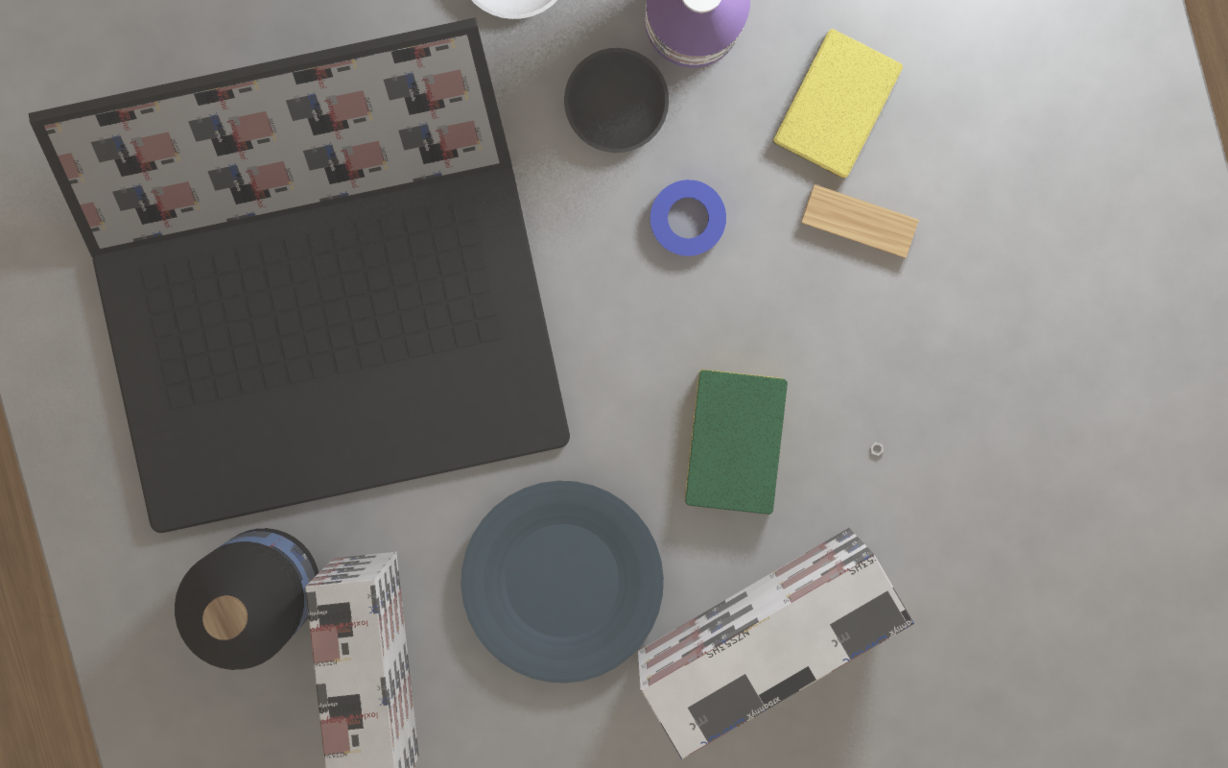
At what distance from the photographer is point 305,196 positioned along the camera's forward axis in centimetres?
298.8

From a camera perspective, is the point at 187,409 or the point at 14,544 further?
the point at 14,544

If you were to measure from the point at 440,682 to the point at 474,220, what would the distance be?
0.363m

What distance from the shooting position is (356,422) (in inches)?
118.60

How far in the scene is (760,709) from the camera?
8.994ft

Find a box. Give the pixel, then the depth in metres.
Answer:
(769, 641), 2.740 metres

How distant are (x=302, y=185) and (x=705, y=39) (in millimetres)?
360

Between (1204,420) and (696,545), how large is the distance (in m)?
0.410

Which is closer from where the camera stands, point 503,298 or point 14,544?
point 503,298

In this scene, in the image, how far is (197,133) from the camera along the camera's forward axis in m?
2.882

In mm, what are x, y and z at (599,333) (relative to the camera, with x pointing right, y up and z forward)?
(-12, 39, 3023)

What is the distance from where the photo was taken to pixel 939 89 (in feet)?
9.901

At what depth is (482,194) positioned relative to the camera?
3008 mm

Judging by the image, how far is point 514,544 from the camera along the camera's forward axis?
118.97 inches

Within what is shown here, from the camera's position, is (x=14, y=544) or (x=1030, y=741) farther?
(x=14, y=544)

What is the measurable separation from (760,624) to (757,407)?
0.296m

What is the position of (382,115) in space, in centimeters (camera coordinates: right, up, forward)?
(-17.4, 20.2, 290.7)

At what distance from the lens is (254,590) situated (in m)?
2.758
